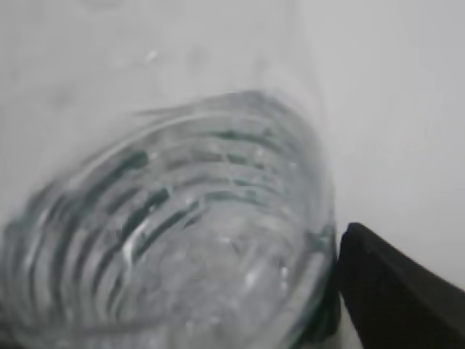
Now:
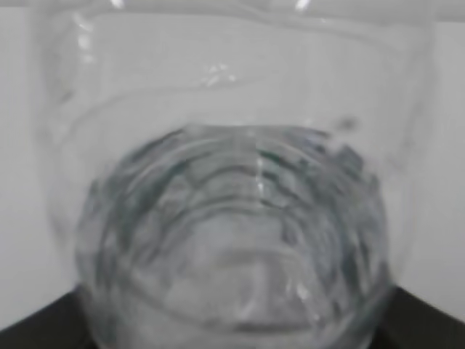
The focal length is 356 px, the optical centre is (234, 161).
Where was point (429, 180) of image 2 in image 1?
out of view
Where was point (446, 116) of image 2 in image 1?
out of view
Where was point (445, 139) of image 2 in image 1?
out of view
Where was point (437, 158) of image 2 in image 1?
out of view
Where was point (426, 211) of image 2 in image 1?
out of view
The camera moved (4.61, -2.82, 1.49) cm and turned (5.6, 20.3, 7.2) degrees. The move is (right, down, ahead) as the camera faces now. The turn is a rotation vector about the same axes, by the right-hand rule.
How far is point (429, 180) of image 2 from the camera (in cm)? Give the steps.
In image 1: out of view, so can't triangulate
Depth ≈ 20.2 cm
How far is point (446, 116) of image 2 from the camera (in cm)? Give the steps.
In image 1: out of view, so can't triangulate
Depth ≈ 24.4 cm
